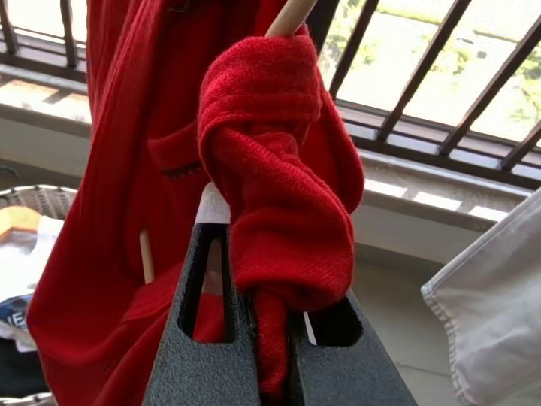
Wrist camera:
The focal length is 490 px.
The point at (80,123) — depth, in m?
around 0.923 m
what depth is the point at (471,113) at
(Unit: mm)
around 936 mm
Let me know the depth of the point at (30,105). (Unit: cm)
around 90.8 cm
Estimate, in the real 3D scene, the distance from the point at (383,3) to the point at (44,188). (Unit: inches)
around 24.5 in
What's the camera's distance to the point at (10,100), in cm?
around 90.4 cm
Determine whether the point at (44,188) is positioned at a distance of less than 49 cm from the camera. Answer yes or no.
no
